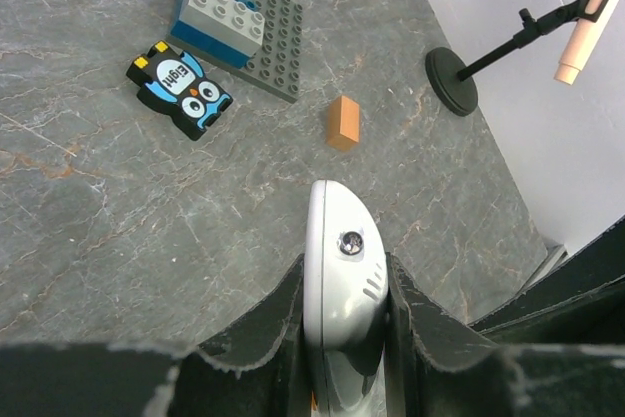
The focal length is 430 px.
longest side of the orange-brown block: 0.056 m
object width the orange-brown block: 0.033 m
